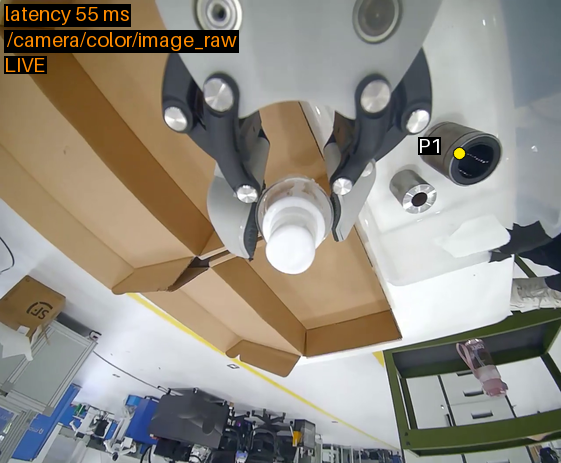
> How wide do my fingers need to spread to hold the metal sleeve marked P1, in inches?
2.2 inches
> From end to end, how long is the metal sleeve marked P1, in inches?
3.2 inches
